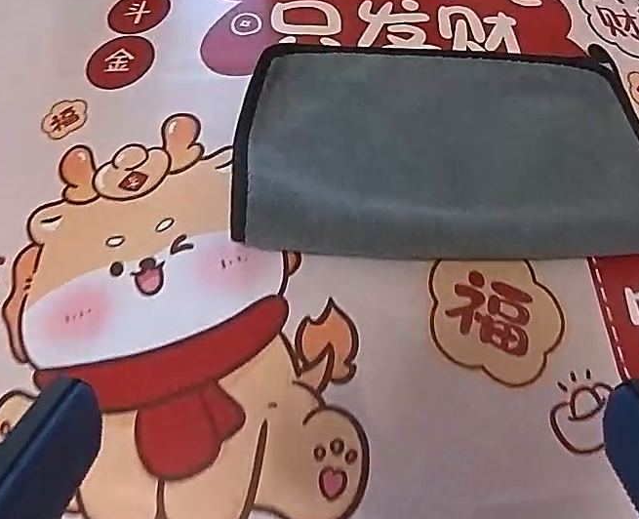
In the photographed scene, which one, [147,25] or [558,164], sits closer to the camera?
[558,164]

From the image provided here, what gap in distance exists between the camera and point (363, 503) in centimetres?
27.7

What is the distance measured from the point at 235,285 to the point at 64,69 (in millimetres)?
245

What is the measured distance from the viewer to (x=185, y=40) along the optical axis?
17.81 inches

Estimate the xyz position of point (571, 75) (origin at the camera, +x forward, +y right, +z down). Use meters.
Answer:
(0.429, 0.199, -0.143)

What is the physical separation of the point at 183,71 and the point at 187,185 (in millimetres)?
112

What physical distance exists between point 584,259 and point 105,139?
32.9 cm

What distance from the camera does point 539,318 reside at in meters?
0.330

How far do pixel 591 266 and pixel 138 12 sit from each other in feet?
1.359

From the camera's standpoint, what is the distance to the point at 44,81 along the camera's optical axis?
1.398 feet

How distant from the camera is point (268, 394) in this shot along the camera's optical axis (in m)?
0.306

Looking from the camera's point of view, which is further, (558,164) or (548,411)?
(558,164)

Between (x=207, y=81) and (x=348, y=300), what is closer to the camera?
(x=348, y=300)

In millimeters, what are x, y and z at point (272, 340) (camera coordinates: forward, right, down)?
(321, -25, 44)

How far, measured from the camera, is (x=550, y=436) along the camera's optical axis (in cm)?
29.4

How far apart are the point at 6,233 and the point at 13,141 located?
8.3cm

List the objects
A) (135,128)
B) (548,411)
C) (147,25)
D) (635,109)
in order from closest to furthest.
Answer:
1. (548,411)
2. (135,128)
3. (635,109)
4. (147,25)

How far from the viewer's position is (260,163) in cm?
35.3

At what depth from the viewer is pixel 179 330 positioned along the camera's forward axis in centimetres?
32.3

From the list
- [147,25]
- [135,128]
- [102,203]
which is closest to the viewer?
[102,203]

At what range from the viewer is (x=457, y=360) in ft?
1.041

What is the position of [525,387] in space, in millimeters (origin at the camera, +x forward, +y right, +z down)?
(309, 111, 71)

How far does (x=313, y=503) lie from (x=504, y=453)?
10.1 centimetres
